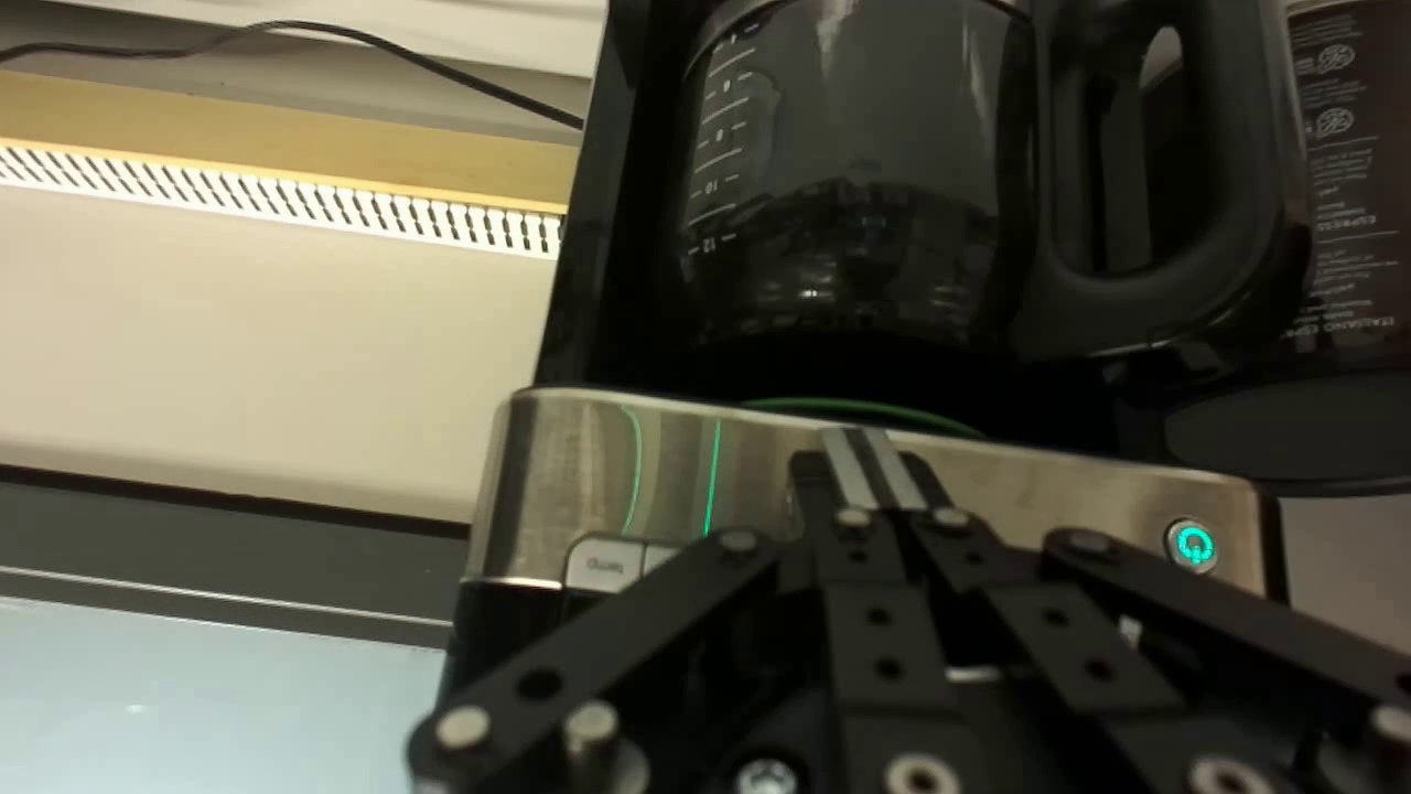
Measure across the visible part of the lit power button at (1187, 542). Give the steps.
Physical span ≈ 1.2 cm
Edge pixels: (1167, 533), (1217, 556)
Span in pixels = √((1217 - 1167)² + (556 - 533)²) = 55 px
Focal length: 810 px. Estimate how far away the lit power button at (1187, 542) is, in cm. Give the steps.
Depth = focal length × physical span / span in pixels = 810 × 1.2 / 55 = 17.7 cm
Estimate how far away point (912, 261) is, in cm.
23.0
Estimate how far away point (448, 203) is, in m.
0.533
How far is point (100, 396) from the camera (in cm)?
52.1
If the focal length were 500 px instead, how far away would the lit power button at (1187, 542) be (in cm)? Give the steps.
Depth = focal length × physical span / span in pixels = 500 × 1.2 / 55 = 10.9 cm
